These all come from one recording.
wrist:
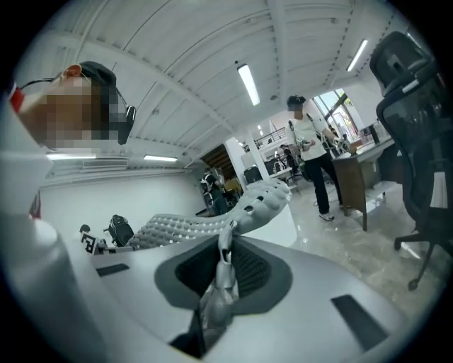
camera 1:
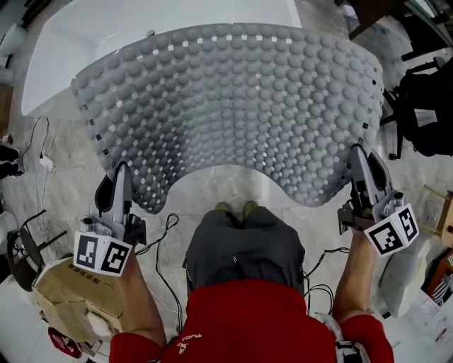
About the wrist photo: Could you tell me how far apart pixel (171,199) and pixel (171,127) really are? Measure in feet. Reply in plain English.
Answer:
Measured point to point, pixel (171,199) and pixel (171,127) are 9.5 ft apart.
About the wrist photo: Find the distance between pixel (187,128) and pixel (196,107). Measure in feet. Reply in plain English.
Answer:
Pixel (187,128) and pixel (196,107) sit about 2.9 ft from each other.
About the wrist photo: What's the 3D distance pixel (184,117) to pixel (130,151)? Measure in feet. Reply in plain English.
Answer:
The actual distance between pixel (184,117) and pixel (130,151) is close to 6.7 ft.
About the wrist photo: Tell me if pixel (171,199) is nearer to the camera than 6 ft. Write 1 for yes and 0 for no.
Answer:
0
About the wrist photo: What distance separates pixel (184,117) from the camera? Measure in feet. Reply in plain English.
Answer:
Pixel (184,117) sits 9.7 ft from the camera.
